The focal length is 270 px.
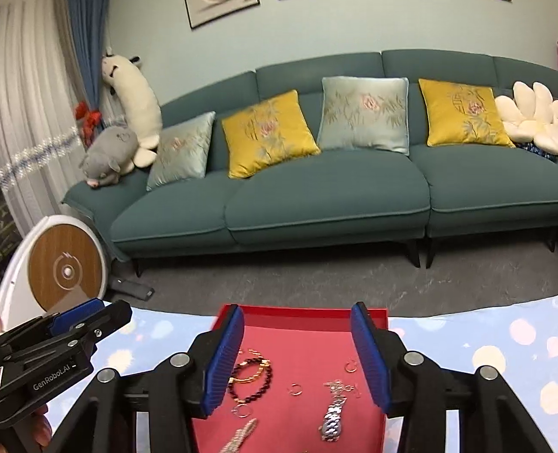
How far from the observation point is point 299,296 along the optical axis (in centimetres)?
97.7

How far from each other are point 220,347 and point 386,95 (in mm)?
1215

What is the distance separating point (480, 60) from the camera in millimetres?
923

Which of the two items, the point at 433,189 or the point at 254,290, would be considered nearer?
the point at 433,189

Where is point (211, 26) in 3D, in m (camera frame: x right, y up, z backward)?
(-0.461, 1.300, -1.311)

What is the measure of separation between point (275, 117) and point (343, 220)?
2.172ft

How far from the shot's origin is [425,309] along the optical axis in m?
0.751

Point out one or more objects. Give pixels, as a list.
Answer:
- silver chain bracelet (333, 418)

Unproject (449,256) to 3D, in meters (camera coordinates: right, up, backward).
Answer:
(0.702, -0.117, -0.922)

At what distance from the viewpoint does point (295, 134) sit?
115.1 centimetres

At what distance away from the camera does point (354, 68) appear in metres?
1.174

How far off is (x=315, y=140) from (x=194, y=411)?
1231mm

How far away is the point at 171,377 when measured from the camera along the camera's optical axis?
70mm

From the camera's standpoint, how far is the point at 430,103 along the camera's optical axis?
38.58 inches

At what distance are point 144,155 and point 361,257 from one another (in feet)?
4.345

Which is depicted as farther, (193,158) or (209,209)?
(193,158)

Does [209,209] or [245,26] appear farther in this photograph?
[245,26]

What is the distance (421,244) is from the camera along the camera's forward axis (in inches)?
37.62
